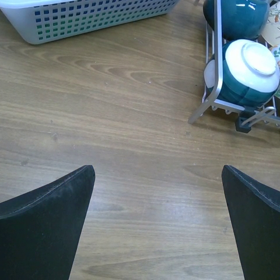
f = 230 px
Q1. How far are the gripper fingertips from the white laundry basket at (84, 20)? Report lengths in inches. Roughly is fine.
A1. approx. 12 in

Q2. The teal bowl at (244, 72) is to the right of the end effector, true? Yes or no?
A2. yes

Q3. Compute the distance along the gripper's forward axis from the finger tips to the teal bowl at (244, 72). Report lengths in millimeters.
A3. approx. 190 mm

